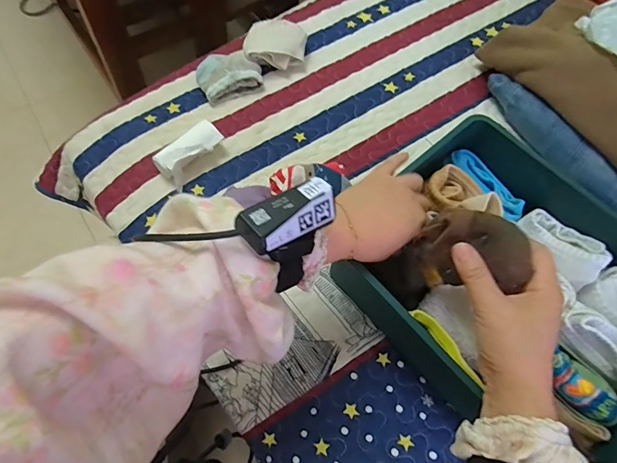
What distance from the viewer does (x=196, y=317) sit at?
0.819ft

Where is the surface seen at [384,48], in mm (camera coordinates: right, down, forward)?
(119, -292, 653)

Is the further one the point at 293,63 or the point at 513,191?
the point at 293,63

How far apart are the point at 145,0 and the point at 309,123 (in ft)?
2.57

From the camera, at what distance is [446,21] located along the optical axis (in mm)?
699

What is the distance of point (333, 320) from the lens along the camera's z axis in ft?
1.51

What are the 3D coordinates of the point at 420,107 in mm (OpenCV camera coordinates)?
(162, -181, 603)

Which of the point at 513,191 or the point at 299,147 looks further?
the point at 299,147

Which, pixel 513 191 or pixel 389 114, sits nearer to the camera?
pixel 513 191

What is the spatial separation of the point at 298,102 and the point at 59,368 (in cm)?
48.6

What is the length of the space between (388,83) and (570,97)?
232mm

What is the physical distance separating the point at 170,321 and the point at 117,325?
0.03 m

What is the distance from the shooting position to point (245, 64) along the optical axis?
0.59 metres

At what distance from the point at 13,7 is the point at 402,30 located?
1.26 meters

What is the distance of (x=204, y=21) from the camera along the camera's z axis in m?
1.03

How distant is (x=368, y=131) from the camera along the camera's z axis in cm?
57.6

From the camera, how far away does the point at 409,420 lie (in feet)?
1.39

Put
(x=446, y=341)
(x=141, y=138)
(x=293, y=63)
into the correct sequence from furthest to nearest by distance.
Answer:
(x=293, y=63) → (x=141, y=138) → (x=446, y=341)

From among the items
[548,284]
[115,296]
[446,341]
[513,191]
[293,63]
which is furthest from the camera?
[293,63]

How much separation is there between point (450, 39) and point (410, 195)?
417 mm

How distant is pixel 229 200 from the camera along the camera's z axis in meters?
0.29

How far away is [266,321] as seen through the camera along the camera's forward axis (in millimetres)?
283

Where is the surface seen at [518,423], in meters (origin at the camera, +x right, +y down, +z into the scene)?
(0.141, 0.130, 0.285)
